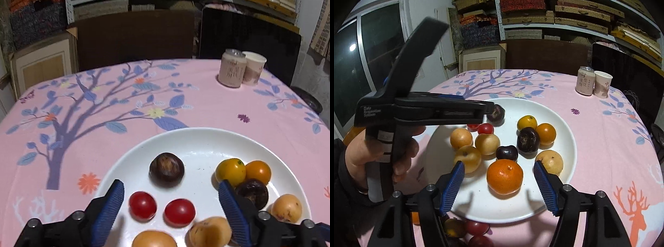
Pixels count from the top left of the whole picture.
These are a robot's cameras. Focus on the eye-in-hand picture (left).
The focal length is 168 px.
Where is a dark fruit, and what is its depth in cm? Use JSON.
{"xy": [166, 170], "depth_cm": 19.0}
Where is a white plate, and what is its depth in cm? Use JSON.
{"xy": [278, 176], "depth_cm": 19.4}
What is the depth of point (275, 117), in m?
0.321
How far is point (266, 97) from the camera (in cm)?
37.8
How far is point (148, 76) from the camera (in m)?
0.413
